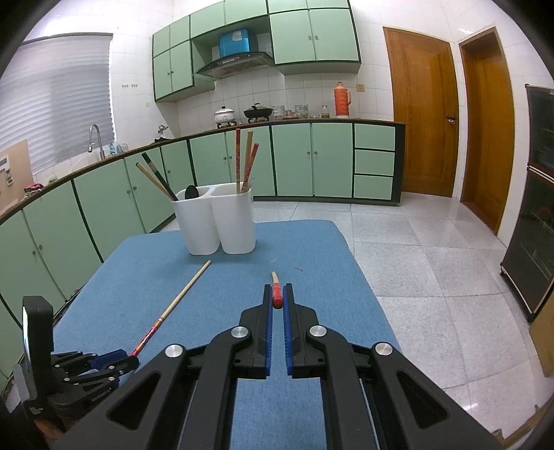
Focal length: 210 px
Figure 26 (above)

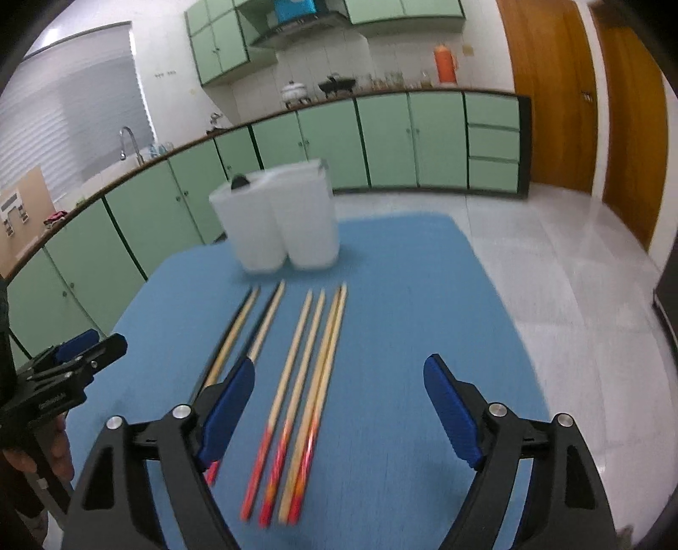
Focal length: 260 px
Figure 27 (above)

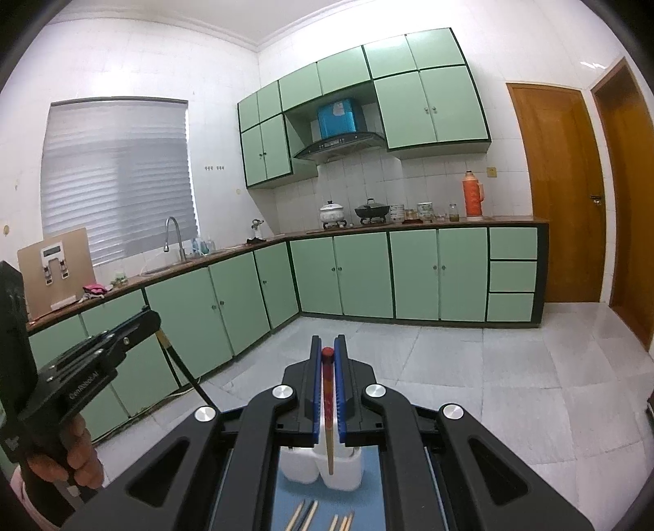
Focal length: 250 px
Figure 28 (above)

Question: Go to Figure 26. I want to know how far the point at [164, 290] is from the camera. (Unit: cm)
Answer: around 32 centimeters

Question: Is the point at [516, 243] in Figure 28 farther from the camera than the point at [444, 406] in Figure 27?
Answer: yes

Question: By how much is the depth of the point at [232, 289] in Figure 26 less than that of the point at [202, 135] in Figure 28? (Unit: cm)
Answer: 162 centimeters

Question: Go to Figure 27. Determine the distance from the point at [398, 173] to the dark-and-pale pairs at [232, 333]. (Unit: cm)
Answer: around 178 centimeters

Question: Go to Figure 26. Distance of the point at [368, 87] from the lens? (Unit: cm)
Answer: around 170 centimeters

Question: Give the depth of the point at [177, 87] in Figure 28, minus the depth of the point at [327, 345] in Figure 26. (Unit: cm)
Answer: 150 centimeters

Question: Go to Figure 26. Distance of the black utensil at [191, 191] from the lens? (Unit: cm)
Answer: around 40 centimeters

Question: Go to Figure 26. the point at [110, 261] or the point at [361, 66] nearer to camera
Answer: the point at [110, 261]

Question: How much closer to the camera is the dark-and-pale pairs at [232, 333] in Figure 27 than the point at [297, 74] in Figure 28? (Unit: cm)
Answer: 151 centimeters

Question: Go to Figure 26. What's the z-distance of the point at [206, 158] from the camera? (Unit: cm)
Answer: around 205 centimeters

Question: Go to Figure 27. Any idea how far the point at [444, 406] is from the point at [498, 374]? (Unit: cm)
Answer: around 12 centimeters

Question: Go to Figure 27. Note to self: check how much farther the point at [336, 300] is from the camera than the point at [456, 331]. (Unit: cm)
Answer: around 6 centimeters

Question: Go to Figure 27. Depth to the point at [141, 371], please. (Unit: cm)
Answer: around 24 centimeters

